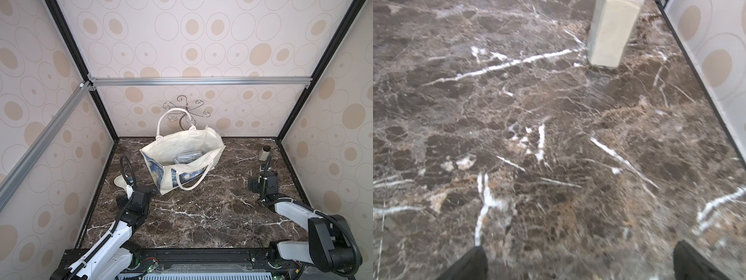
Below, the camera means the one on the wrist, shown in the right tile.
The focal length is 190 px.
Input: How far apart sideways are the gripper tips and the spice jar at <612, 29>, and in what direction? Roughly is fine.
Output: Right 3 cm.
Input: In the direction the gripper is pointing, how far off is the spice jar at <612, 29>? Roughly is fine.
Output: 18 cm.
